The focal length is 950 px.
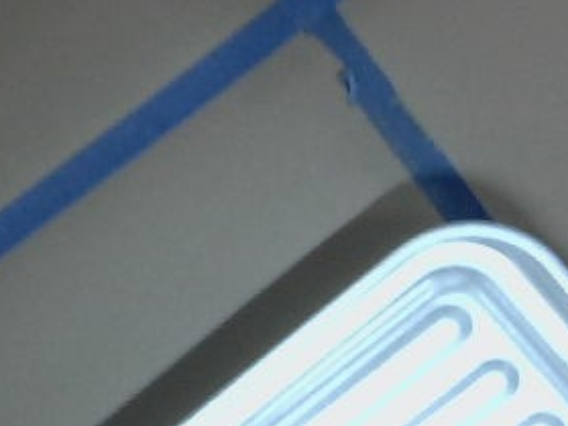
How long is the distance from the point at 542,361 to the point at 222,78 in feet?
0.367

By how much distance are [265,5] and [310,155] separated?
40 millimetres

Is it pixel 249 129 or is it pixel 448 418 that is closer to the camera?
pixel 249 129

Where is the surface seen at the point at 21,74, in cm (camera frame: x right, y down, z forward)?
(-6.5, -3.4, 23.0)

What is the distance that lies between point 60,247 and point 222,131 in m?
0.052

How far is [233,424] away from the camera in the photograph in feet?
0.835

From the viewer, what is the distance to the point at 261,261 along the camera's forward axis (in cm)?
24.6

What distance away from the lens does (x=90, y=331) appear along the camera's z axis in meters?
0.248

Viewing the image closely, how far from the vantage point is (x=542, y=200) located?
9.78 inches

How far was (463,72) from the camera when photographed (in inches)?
9.40

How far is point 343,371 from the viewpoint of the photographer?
0.254 m

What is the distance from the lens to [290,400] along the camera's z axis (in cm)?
25.5

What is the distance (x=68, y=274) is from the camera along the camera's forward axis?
0.799 ft

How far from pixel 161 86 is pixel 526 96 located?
0.091 meters

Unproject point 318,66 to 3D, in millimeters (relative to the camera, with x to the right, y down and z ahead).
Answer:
(9, -37, 235)

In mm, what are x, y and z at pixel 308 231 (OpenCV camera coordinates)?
(6, 5, 245)

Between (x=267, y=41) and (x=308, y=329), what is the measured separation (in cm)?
7.3

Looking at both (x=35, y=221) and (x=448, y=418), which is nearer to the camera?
(x=35, y=221)

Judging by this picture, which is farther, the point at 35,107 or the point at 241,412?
the point at 241,412

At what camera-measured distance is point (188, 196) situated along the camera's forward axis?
0.241 meters

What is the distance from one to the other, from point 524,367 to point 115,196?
116 mm
